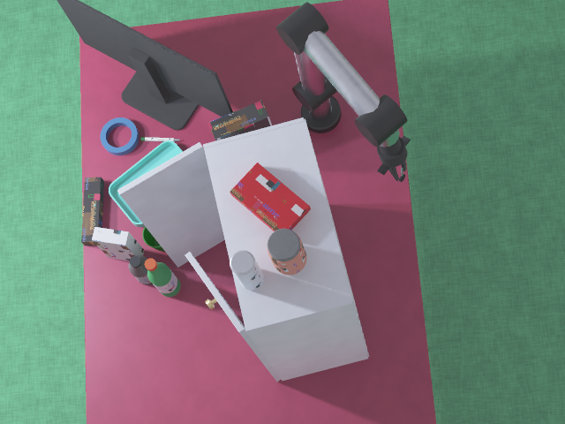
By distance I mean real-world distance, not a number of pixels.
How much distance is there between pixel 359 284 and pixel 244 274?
793mm

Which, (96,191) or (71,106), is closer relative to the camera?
(96,191)

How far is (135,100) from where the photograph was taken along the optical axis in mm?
3342

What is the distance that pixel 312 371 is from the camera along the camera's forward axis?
3.018 m

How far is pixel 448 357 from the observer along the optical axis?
3874mm

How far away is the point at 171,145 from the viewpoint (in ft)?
10.796

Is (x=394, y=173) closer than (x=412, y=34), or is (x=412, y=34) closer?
(x=394, y=173)

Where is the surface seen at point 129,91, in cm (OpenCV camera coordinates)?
(-44.5, -35.0, 335.3)

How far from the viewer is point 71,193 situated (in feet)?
13.885

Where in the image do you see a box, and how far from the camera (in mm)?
(116,244), 3039 mm

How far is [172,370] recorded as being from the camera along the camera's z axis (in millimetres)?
3090

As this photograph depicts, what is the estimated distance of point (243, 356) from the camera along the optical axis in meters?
3.078

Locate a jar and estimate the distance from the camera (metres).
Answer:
[286, 252], 2.380 metres

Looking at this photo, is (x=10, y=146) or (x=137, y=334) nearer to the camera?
(x=137, y=334)

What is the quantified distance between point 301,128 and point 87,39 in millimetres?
966

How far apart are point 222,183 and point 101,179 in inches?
30.75

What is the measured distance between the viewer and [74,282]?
13.532 ft

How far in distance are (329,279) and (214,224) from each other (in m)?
0.651

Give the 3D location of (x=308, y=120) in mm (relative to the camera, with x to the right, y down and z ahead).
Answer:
(73, -255, 3227)
